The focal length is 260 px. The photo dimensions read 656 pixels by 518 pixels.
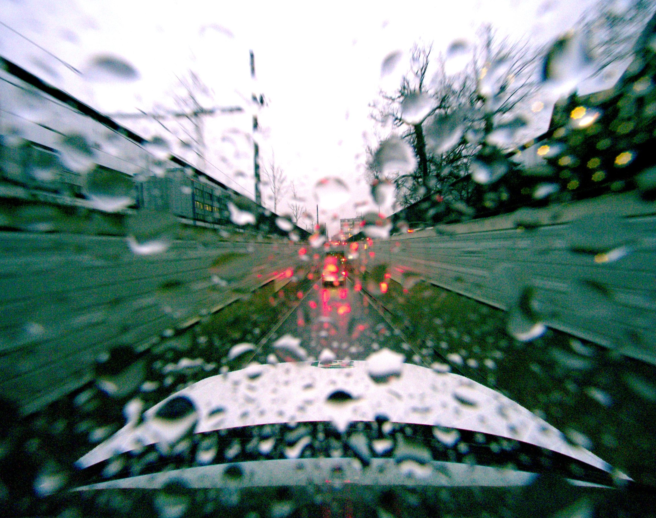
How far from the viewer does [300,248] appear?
17250 millimetres

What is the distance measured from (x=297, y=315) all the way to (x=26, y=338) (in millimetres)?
5824

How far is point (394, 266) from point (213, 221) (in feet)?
27.5

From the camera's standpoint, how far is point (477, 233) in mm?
4897

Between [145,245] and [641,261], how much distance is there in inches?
192

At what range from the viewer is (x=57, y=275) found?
2030 mm

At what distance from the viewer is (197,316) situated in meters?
4.05

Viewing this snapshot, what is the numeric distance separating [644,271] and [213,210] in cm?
592

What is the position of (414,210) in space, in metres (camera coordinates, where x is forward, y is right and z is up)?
(9.42, 3.09, 1.72)

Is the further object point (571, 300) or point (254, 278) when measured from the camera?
point (254, 278)

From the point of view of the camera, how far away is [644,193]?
2.32 m

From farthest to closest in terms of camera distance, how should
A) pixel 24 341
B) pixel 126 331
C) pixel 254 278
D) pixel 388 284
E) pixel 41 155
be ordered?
1. pixel 388 284
2. pixel 254 278
3. pixel 126 331
4. pixel 41 155
5. pixel 24 341

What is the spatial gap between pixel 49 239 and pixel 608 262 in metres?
4.90

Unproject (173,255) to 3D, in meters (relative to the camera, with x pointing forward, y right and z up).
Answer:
(3.55, -2.08, 0.05)

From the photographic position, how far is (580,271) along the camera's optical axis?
2878 millimetres

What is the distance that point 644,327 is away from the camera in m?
2.27

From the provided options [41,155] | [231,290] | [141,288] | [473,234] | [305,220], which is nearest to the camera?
[41,155]

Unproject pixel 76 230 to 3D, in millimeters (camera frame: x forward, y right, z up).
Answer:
(2269, -2157, 242)

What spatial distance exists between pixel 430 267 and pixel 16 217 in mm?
7466

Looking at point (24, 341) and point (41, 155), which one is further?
point (41, 155)

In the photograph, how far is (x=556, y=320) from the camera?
3171 millimetres

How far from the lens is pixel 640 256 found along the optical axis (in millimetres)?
2305
